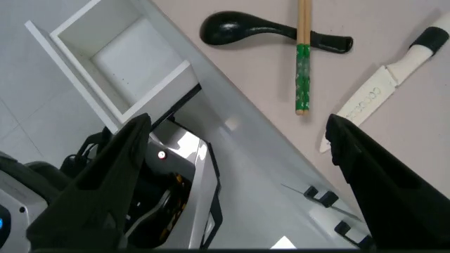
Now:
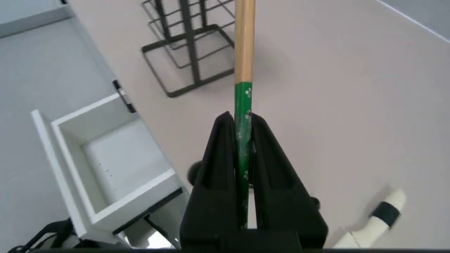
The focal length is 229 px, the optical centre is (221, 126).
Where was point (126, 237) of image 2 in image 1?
[156, 138]
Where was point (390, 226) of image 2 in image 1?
[435, 51]
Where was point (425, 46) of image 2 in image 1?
out of view
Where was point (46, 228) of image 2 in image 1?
[88, 140]
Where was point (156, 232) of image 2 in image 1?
[186, 132]
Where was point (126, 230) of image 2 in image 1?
[155, 131]
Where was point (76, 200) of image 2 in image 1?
[100, 103]
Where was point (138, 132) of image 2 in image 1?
[142, 35]
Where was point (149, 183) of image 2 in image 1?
[165, 79]
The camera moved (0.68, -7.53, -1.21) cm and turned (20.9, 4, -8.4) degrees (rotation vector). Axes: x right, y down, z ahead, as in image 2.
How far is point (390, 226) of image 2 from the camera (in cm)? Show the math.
Match in image 1: (435, 51)
Lens distortion: too large to triangulate
Depth ≈ 27.2 cm
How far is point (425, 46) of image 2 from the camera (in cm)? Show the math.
Match in image 1: out of view, so can't triangulate
Depth ≈ 48.0 cm
